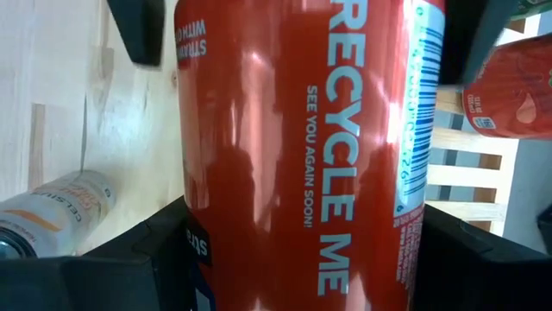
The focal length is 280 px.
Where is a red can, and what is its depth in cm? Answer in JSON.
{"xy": [309, 72], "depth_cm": 5.5}
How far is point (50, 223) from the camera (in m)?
0.170
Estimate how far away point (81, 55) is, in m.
0.277
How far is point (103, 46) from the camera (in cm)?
28.2
